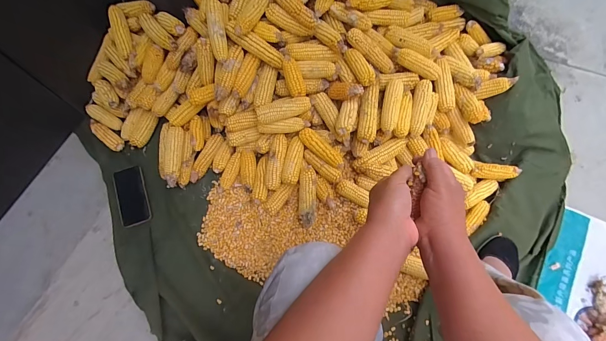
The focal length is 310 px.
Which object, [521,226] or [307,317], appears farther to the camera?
[521,226]

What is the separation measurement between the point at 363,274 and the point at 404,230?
0.08 metres

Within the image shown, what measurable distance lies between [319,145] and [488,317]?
0.56 m

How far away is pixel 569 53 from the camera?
3.627 feet

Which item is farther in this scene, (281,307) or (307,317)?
(281,307)

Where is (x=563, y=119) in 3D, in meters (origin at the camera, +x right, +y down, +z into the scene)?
(0.840, -0.164, 0.984)

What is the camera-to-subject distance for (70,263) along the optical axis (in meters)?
0.80

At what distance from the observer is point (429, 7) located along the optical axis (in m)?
0.89

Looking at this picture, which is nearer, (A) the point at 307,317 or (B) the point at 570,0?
(A) the point at 307,317

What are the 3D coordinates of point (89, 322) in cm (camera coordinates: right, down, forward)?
(-52.4, 37.3, 75.2)

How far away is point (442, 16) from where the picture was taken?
2.896ft

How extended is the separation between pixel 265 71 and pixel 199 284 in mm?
583

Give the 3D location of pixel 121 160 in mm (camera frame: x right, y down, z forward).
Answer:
(-519, -28, 877)

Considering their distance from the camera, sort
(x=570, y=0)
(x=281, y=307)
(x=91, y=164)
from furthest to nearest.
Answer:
(x=570, y=0), (x=91, y=164), (x=281, y=307)

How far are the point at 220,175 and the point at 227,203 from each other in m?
0.08

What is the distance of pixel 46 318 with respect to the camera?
754 millimetres

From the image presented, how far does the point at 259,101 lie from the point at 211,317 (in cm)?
55.3

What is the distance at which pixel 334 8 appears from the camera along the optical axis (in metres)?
0.80

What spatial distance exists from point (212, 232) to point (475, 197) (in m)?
0.72

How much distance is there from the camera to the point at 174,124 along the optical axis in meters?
0.86

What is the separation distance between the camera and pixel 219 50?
767 millimetres

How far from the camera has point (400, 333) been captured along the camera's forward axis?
2.508 feet

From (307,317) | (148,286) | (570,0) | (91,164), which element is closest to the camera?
(307,317)
